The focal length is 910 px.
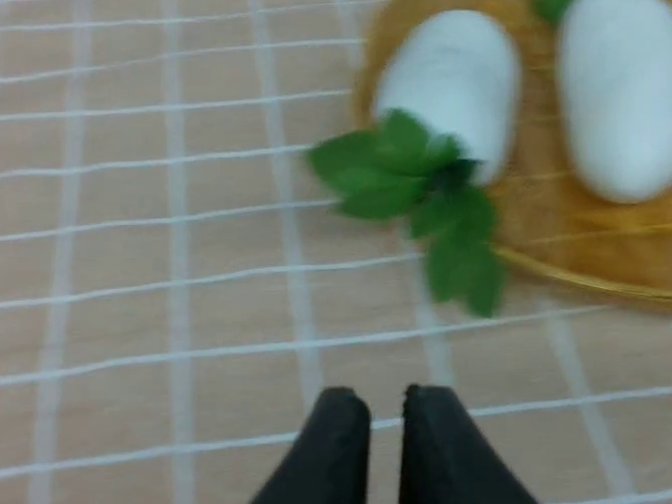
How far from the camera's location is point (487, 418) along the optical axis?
31.5cm

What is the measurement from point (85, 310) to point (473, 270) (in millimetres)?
152

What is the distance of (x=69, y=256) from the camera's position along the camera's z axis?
1.249ft

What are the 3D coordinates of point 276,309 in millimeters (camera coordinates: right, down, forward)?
(-23, 23, 359)

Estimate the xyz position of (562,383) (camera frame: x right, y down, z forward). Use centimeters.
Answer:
(8.1, 4.7, 32.3)

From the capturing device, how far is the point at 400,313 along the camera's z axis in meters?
0.353

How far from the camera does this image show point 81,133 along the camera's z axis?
0.433 metres

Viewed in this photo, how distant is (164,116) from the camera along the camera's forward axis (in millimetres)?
443

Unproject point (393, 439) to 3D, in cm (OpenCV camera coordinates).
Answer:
(2.0, 6.4, 31.1)

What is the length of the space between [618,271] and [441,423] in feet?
0.892

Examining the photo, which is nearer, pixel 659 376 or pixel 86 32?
pixel 659 376

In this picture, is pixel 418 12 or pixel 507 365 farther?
pixel 418 12

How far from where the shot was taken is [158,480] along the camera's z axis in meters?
0.305

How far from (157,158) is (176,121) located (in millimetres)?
27

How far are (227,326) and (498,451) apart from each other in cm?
11.5

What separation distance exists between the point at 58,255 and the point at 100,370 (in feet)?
0.218

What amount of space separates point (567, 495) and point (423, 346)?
7.6 cm

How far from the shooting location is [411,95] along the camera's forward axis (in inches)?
13.64

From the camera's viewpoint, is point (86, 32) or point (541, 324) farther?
point (86, 32)

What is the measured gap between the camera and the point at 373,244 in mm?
380

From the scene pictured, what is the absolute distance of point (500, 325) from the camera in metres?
0.342
